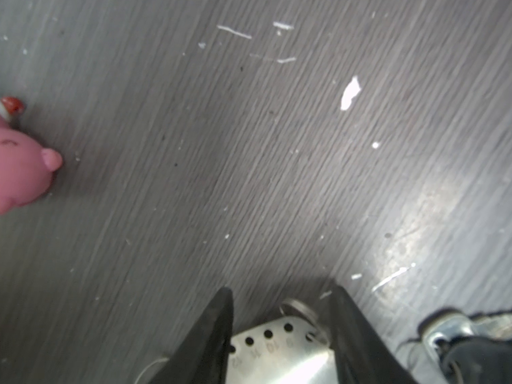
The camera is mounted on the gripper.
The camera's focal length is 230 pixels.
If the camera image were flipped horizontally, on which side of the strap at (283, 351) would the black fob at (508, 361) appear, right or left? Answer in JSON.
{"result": "left"}
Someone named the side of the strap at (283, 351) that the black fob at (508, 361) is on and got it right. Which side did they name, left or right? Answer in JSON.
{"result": "right"}
